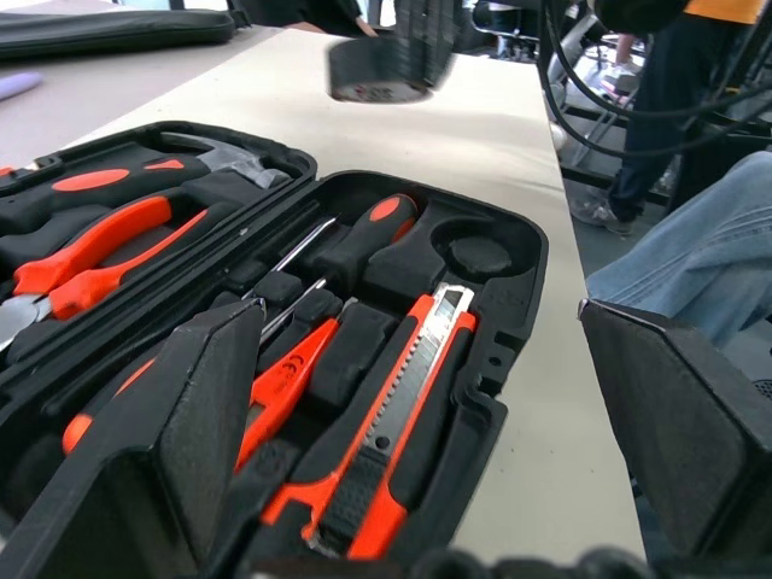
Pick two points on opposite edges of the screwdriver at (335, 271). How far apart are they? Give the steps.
True size ≈ 2.2 cm
Edge pixels: (320, 256), (352, 287)
Size in pixels = √((352 - 320)² + (287 - 256)²) = 45 px
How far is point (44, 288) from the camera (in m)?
0.197
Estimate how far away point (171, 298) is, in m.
0.194
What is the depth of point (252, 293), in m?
0.212
